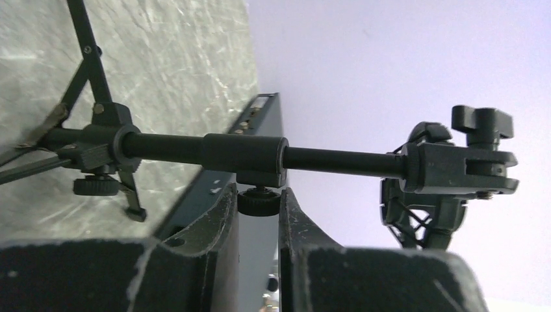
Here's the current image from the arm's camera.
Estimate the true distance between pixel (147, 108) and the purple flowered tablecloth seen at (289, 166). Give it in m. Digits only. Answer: not found
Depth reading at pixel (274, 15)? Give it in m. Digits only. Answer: 0.501
